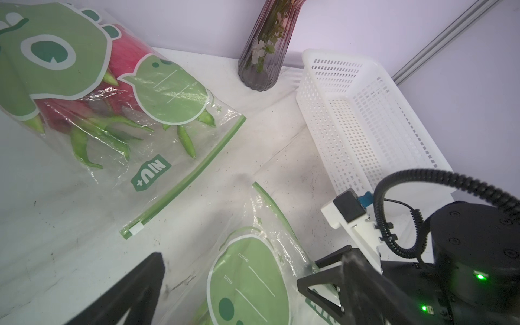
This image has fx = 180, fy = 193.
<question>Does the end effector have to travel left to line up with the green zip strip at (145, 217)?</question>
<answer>yes</answer>
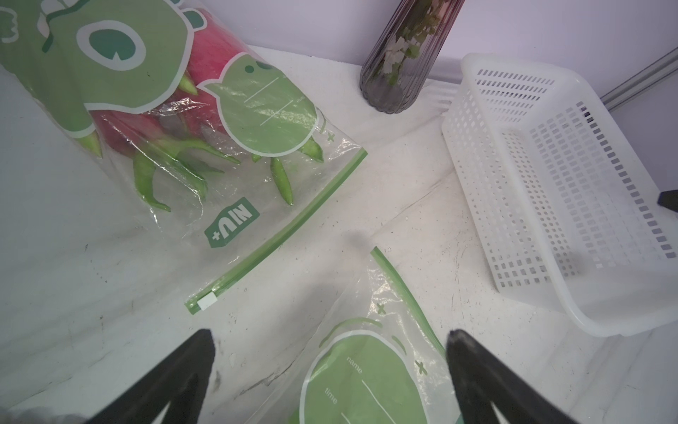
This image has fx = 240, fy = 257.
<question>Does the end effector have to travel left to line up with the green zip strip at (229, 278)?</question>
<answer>yes</answer>
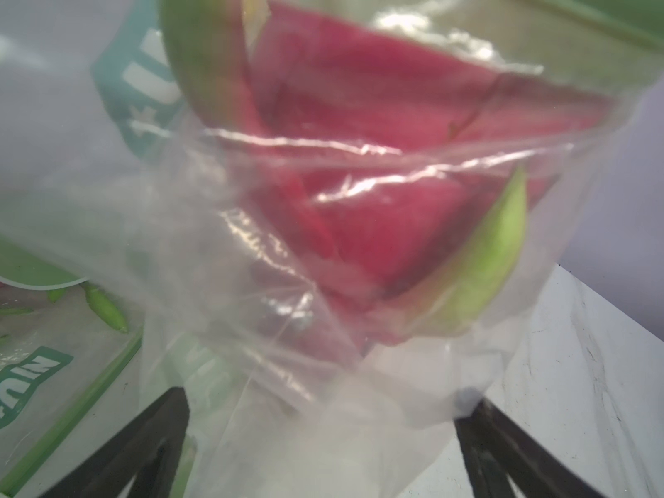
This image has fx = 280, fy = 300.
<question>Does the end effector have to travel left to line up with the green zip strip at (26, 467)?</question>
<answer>yes</answer>
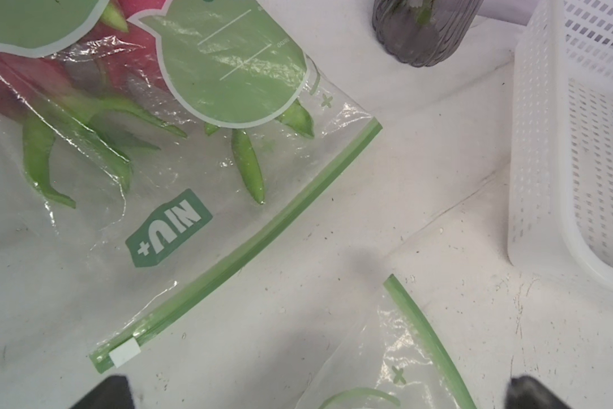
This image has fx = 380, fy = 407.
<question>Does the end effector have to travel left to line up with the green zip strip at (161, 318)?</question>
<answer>yes</answer>
